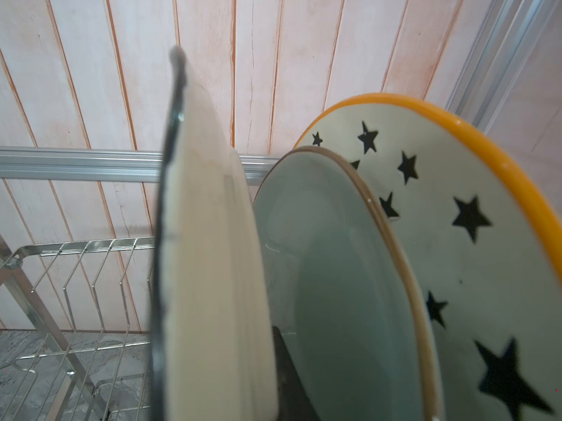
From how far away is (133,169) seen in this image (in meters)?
0.28

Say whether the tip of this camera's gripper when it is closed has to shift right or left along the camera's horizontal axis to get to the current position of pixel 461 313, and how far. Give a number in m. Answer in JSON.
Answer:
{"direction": "right", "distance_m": 0.070}

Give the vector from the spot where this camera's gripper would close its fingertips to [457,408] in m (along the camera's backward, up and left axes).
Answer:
(0.012, -0.007, -0.068)

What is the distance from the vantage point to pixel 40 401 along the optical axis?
34.9 centimetres

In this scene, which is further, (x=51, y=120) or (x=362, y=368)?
(x=51, y=120)

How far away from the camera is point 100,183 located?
32.2cm

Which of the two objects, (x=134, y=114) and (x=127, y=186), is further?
(x=127, y=186)

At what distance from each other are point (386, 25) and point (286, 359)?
33.4 cm

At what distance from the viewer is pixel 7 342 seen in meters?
0.40

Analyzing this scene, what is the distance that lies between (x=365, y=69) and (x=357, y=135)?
0.729 feet

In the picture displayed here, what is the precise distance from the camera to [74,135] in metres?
0.28

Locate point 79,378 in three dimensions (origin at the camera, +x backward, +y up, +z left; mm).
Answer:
(-284, -215, 272)

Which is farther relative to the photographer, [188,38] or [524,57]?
[524,57]

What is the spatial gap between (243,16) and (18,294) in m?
0.36

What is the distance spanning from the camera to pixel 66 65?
0.25 meters

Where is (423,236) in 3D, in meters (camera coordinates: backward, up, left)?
(-0.095, -0.009, -0.051)

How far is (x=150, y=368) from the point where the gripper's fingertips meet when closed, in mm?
50

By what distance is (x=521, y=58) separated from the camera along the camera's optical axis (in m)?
0.28

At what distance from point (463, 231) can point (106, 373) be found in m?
0.57

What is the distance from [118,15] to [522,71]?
17.21 inches

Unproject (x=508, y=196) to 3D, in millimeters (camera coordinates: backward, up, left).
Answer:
(-65, 3, -53)

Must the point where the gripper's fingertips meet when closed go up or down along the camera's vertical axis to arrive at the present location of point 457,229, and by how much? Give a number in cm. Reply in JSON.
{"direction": "up", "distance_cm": 4.4}

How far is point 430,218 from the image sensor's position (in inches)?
3.60

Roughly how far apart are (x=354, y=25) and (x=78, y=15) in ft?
1.01

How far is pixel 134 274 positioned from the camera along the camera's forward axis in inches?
16.16
